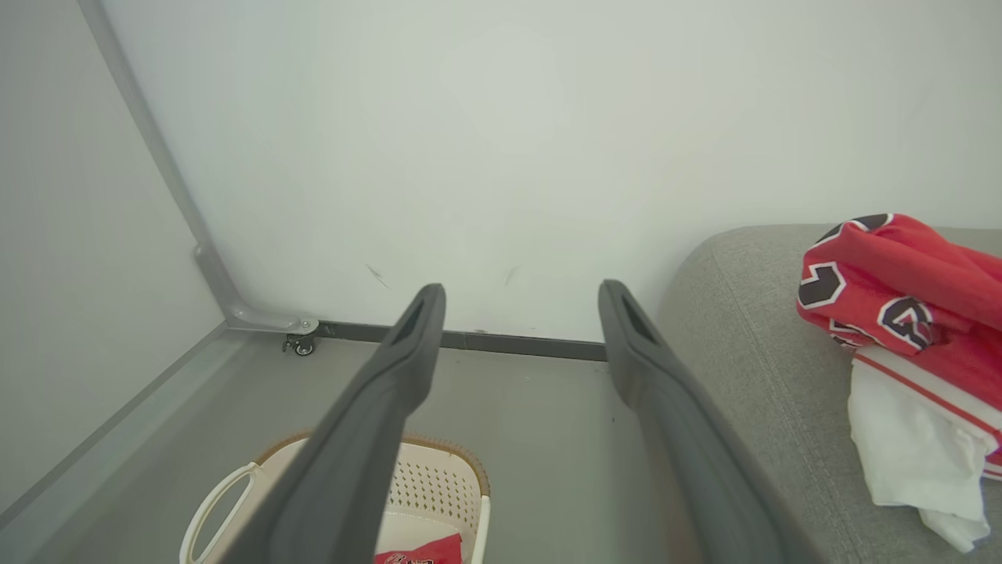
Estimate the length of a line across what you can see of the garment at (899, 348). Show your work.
Actual size ≈ 14.5 cm
Endpoints: (899, 215), (899, 504)
Size in the image = 504 - 215 = 289 px
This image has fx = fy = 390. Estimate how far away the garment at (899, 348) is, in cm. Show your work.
Distance from the camera = focal length · actual size / size in the image = 390 · 14.5 / 289 = 19.6 cm
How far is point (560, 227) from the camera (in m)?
0.598
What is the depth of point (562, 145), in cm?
52.6
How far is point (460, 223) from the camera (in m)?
0.633
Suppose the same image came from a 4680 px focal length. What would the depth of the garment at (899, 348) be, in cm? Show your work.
Distance from the camera = focal length · actual size / size in the image = 4680 · 14.5 / 289 = 234.8 cm
